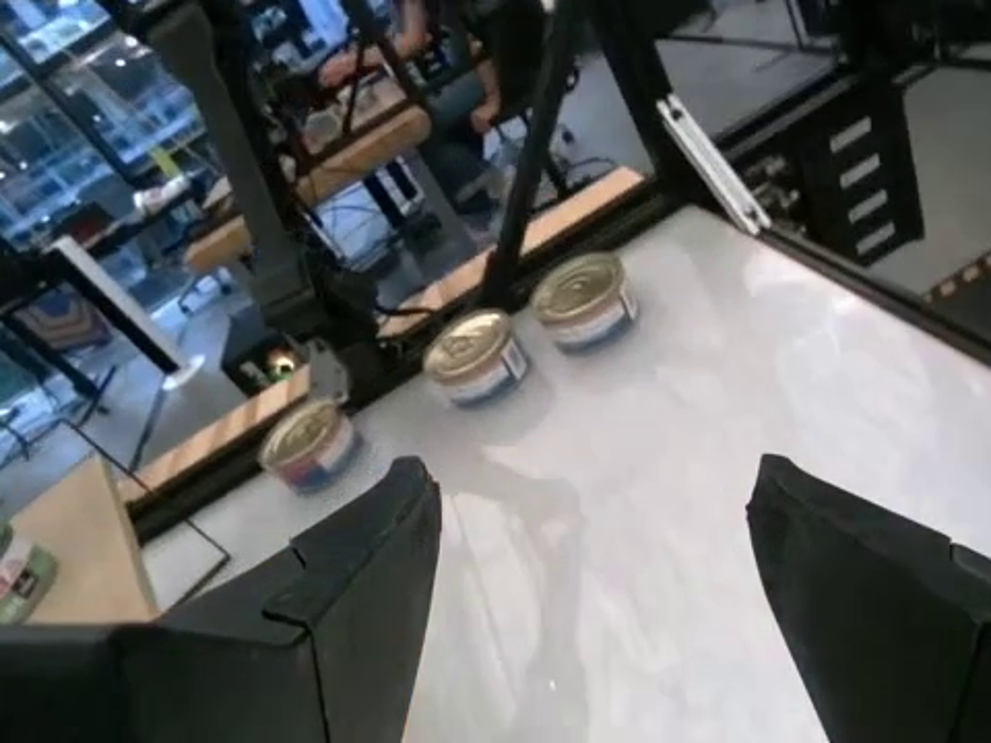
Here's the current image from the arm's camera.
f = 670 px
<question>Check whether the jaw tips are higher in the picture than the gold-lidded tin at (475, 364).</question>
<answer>no</answer>
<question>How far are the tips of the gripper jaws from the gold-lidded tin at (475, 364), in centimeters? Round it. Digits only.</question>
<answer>44</answer>
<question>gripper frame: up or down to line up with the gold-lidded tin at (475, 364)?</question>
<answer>down</answer>
